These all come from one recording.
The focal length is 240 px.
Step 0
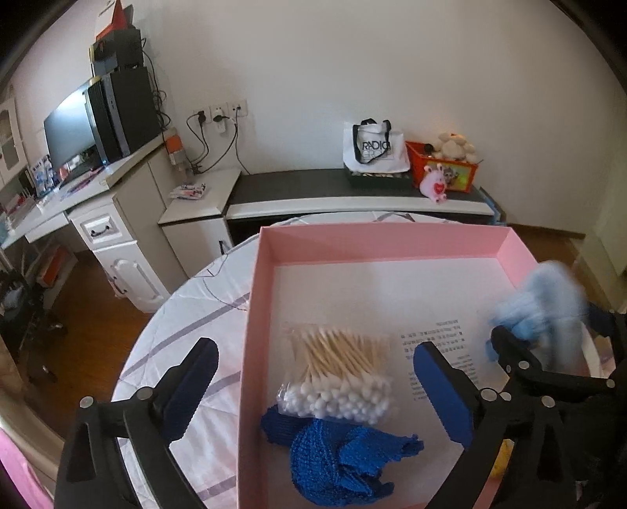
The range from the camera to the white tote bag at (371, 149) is 1.010 m.
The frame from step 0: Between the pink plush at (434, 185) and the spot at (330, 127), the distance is 0.559 m.
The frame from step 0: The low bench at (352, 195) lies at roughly 1.072 m from the camera.
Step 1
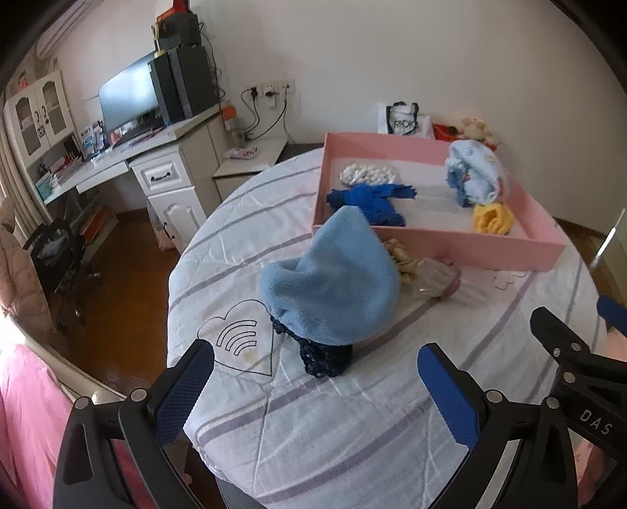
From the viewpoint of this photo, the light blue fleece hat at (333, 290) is 0.180 m away.
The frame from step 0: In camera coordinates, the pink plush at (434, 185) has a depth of 0.998 m.
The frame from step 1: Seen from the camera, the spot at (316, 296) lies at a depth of 0.177 m.
